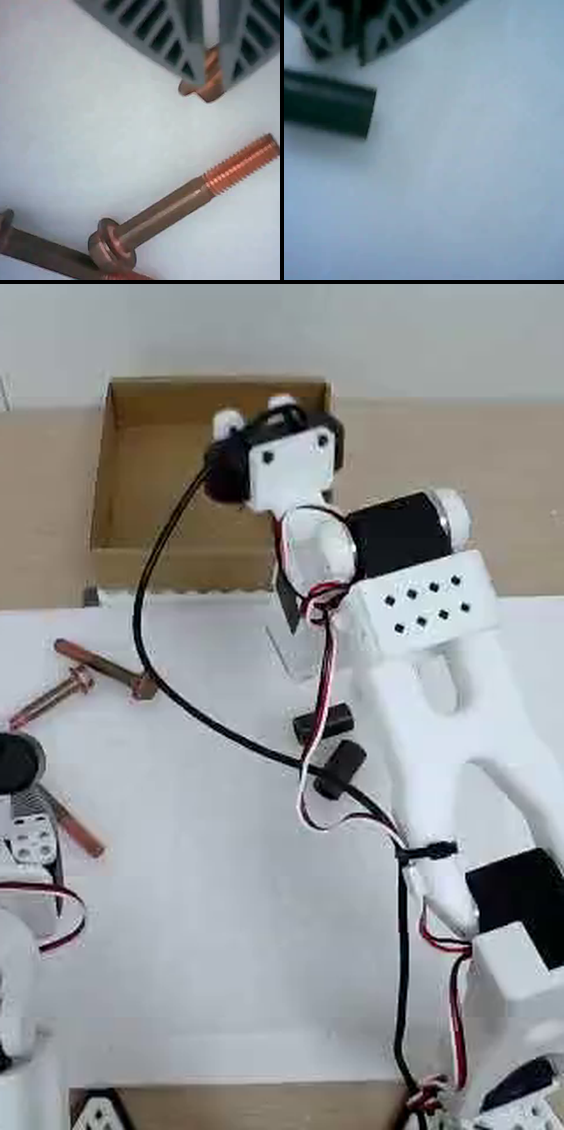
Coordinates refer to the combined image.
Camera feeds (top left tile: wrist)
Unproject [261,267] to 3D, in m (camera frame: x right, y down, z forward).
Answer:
(0.030, 0.032, 0.069)

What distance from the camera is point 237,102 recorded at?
0.05 metres

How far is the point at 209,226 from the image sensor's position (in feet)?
0.21

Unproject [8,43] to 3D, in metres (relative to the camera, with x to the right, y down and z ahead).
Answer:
(-0.024, -0.017, 0.047)

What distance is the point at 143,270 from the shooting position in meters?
0.06

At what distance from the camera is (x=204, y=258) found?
0.214 ft

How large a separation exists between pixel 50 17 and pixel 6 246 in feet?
0.14

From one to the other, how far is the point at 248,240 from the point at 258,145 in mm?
25

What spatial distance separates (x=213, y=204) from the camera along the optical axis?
0.201 feet

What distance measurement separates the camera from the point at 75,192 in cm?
5.6

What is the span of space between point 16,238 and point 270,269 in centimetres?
6.2

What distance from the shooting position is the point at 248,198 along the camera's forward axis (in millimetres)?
62

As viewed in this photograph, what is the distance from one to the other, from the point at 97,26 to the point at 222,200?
0.04m

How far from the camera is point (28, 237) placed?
0.176 ft
